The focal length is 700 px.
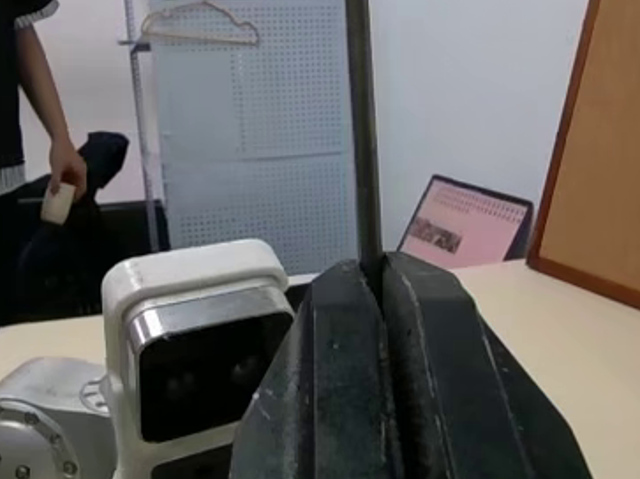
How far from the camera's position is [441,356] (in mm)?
71

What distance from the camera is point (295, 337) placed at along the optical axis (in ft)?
0.255

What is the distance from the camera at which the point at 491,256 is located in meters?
1.134

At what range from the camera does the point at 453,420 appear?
0.065 m

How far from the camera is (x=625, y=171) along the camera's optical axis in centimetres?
77.8

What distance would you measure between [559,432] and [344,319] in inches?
0.96

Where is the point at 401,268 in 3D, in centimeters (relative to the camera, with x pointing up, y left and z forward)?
(-0.4, -1.0, 9.0)

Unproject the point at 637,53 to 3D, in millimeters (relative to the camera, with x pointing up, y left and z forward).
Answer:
(208, -355, 772)

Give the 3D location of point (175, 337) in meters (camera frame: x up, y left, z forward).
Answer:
(-0.022, 0.033, 0.158)

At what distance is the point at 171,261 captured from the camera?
0.577ft

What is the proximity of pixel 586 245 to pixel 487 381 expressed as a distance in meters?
0.809

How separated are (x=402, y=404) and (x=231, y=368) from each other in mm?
100

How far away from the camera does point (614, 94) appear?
2.631 feet

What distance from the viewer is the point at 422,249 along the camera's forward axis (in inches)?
52.28

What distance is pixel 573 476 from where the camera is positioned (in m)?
0.063
